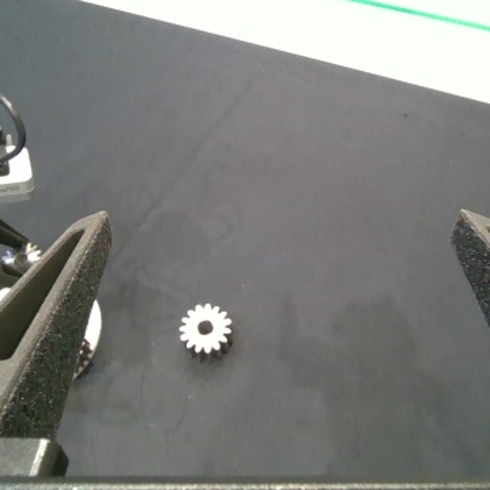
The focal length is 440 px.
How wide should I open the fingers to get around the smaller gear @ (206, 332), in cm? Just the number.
5.0
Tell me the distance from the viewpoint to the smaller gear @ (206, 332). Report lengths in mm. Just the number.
453
